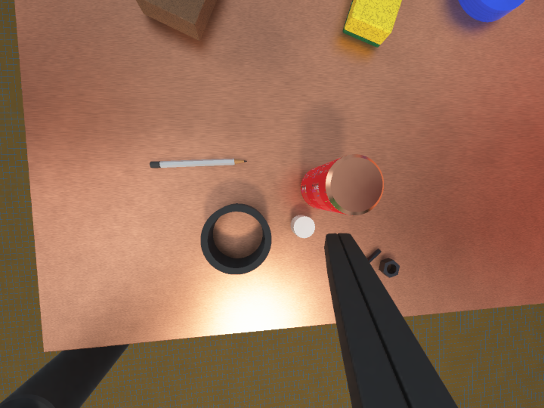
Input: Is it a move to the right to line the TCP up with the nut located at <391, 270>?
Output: Yep
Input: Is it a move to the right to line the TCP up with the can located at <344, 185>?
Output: Yep
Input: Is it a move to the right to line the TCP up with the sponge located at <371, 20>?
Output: Yep
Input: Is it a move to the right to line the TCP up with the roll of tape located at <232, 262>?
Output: Nope
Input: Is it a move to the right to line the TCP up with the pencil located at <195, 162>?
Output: Nope
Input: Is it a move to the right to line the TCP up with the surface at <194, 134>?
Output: Nope
